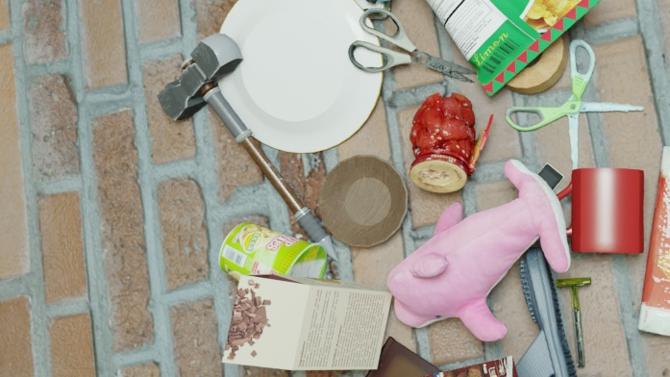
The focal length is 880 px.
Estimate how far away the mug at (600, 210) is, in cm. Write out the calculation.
Opposite edges: (557, 195), (643, 195)
Real size across the view: about 10.2 cm
Size in pixels = 643 - 557 = 86 px
Distance = focal length * real size / size in pixels = 880 * 10.2 / 86 = 104.4 cm
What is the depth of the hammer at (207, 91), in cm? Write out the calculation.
Opposite edges: (222, 33), (331, 259)
Real size across the view: about 32.3 cm
Size in pixels = sqrt((331 - 222)^2 + (259 - 33)^2) = 251 px
Distance = focal length * real size / size in pixels = 880 * 32.3 / 251 = 113.2 cm
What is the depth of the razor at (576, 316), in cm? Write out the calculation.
Opposite edges: (579, 277), (579, 367)
Real size across the view: about 10.8 cm
Size in pixels = 367 - 277 = 90 px
Distance = focal length * real size / size in pixels = 880 * 10.8 / 90 = 105.6 cm
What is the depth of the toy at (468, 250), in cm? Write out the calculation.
Opposite edges: (543, 179), (405, 324)
Real size across the view: about 23.1 cm
Size in pixels = sqrt((543 - 405)^2 + (324 - 179)^2) = 200 px
Distance = focal length * real size / size in pixels = 880 * 23.1 / 200 = 101.6 cm
